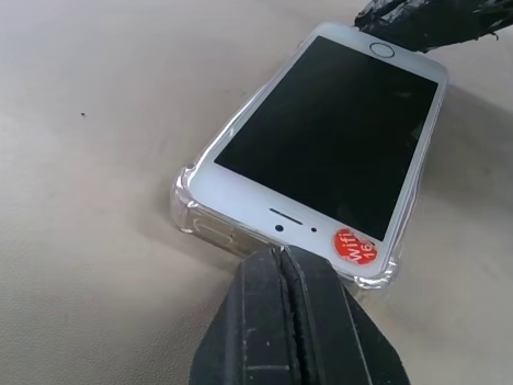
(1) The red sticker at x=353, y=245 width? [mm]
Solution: 11 mm
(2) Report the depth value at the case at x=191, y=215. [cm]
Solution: 10.6 cm
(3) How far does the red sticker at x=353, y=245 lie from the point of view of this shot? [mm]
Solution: 108 mm
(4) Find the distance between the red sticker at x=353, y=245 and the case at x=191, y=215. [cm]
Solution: 4.1 cm
